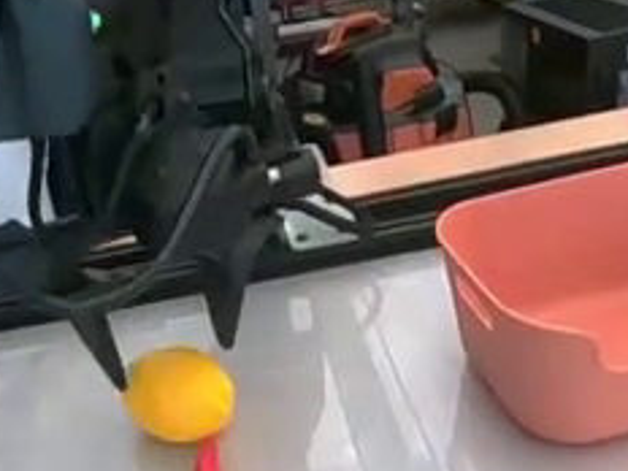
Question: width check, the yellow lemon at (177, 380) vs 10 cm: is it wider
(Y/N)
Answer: N

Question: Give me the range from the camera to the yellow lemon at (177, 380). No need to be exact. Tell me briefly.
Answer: The yellow lemon at (177, 380) sits 47 cm from the camera.

